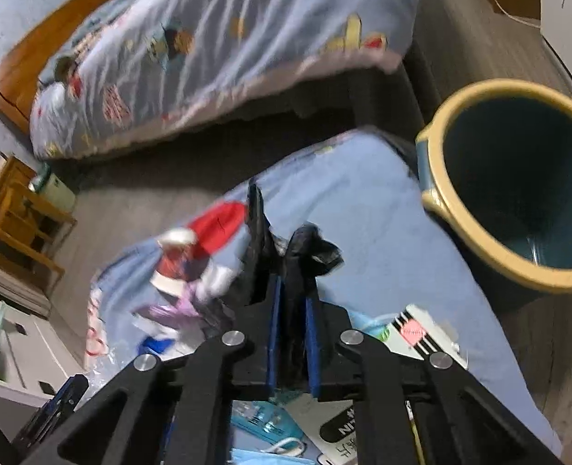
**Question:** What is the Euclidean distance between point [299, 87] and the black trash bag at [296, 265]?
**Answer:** ~0.427 m

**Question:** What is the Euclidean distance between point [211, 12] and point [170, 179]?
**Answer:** ~0.599 m

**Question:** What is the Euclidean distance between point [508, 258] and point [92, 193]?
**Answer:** ~1.538 m

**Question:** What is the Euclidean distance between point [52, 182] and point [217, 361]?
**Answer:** ~1.623 m

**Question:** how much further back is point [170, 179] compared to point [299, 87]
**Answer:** ~0.427 m

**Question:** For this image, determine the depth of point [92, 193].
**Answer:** ~1.174 m

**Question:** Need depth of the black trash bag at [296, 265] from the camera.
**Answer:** ~0.117 m

